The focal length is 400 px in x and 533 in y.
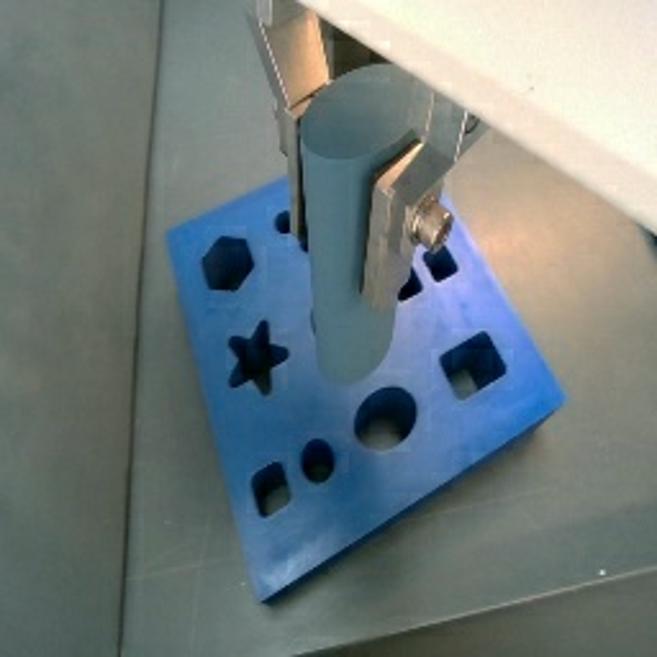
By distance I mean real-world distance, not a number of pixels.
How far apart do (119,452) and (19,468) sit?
6.5 cm

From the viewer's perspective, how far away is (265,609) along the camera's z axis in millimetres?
275

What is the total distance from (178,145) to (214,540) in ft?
1.04

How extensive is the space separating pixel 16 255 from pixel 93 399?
9.6 centimetres

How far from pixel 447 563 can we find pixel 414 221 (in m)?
0.24

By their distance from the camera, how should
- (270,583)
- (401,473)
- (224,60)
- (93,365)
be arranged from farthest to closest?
(224,60) → (93,365) → (401,473) → (270,583)

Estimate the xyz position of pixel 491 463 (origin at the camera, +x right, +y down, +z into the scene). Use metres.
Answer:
(0.131, 0.076, 0.308)

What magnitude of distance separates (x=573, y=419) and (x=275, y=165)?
1.078 feet

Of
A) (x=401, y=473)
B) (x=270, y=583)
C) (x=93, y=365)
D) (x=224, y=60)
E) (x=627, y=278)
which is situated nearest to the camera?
(x=270, y=583)

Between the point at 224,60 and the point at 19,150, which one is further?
the point at 224,60

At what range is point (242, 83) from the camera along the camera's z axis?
18.66 inches

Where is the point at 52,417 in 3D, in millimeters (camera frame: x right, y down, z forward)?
(-187, 45, 277)

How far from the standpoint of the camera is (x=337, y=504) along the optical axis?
252mm

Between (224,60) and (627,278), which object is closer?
(627,278)

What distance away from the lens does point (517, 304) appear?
14.12 inches

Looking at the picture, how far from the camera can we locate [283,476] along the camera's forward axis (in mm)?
282

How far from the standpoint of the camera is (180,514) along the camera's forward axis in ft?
0.98

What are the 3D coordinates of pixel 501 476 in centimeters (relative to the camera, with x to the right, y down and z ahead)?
(13.8, 8.3, 30.4)

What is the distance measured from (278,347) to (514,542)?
0.657 ft

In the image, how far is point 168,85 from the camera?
0.48m

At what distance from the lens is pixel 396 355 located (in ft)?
0.94

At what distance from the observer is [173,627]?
272 mm

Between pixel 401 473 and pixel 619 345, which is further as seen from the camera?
pixel 619 345
